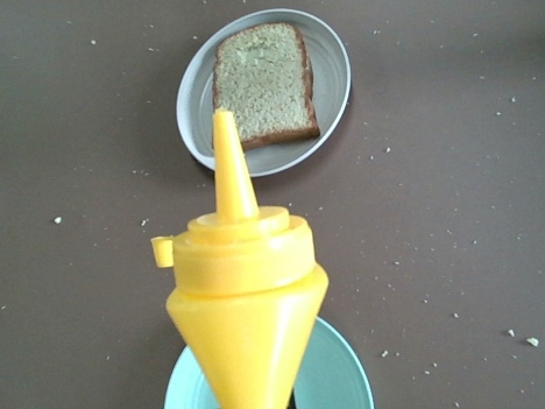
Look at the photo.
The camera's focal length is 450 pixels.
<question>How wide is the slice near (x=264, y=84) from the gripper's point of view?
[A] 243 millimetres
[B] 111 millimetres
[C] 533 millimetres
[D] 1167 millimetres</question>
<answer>[B] 111 millimetres</answer>
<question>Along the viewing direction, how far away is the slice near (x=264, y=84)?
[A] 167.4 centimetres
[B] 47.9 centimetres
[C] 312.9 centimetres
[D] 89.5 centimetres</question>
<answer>[B] 47.9 centimetres</answer>
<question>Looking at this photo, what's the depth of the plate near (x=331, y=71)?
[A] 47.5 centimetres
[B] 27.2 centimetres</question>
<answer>[A] 47.5 centimetres</answer>
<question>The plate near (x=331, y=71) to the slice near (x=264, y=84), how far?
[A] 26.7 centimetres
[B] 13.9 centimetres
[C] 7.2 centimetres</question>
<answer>[C] 7.2 centimetres</answer>
